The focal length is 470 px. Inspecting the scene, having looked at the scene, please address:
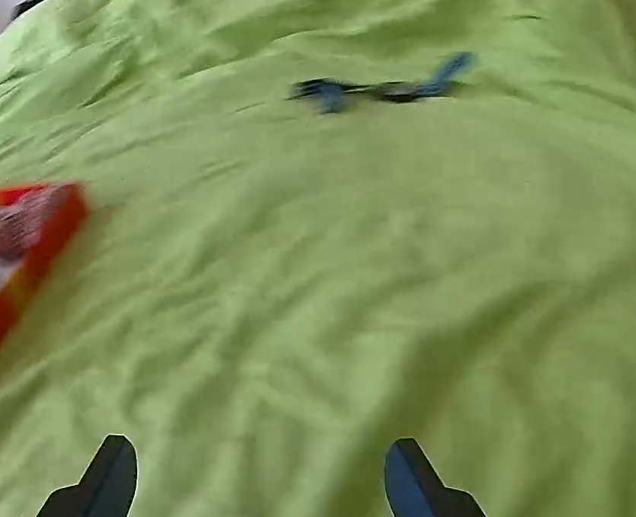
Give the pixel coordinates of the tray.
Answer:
(17, 300)

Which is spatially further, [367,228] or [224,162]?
[224,162]

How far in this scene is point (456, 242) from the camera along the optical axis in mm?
314

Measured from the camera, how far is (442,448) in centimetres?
19.8

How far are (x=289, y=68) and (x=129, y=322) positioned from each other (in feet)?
1.322

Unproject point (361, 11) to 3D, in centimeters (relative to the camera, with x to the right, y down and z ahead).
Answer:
(6.6, -33.0, 55.9)

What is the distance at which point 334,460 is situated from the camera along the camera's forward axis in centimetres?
19.4

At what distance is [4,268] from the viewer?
12.78 inches

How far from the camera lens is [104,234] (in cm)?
35.6

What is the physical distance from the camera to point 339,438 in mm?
205

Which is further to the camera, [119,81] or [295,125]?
[119,81]

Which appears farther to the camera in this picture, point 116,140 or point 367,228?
point 116,140

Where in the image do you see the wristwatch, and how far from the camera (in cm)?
(383, 90), 51.3 cm

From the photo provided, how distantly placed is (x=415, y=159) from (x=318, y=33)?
0.916ft

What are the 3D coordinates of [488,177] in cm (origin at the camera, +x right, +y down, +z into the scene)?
(14.3, -7.0, 37.0)

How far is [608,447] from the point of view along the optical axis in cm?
18.5

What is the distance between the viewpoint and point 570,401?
8.24 inches

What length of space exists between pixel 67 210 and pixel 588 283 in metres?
0.400

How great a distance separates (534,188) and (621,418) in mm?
206
